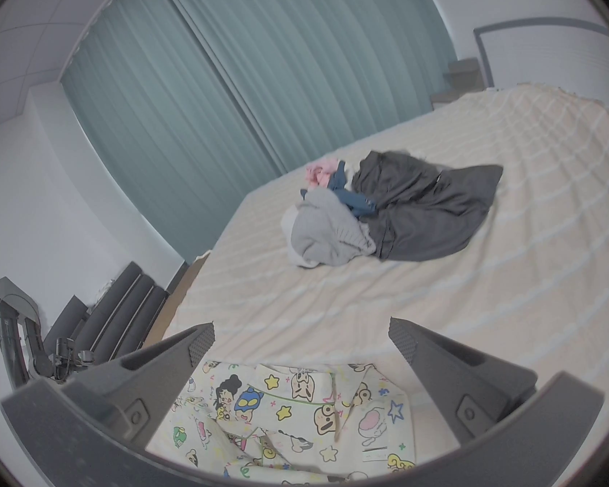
Prompt: Between point 221,209 and point 323,99, what's closest to the camera?
Response: point 323,99

Prompt: Between point 232,278 and point 300,86, what's closest to the camera?
Response: point 232,278

Prompt: Along the viewing direction, how far away is point 372,104, in inches?
Response: 44.5 inches

Prompt: Point 317,107 — depth, in inches?
Response: 45.4 inches

Prompt: How far is point 154,101 from me, looking through this camera, in inches?
Response: 39.9 inches

Prompt: Please give distance of point 154,101 from point 232,278. Answer in inches.
Response: 66.3 inches

